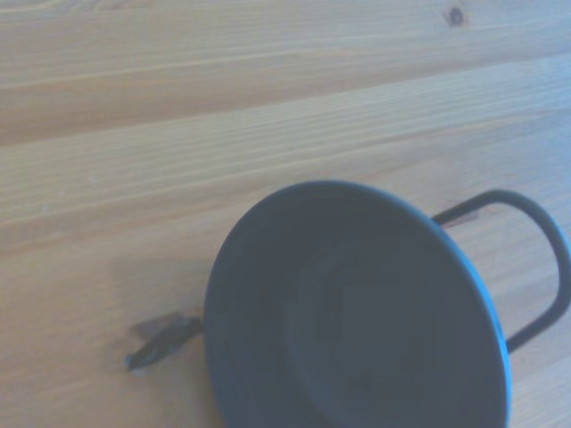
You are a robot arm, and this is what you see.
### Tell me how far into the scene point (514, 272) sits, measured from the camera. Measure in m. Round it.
About 0.30 m

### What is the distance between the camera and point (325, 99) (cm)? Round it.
About 32 cm

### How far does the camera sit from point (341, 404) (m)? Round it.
About 0.24 m

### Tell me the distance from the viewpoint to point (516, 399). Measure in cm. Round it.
About 28 cm

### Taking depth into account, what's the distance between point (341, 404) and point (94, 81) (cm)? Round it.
About 20 cm

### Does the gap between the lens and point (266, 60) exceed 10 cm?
Yep

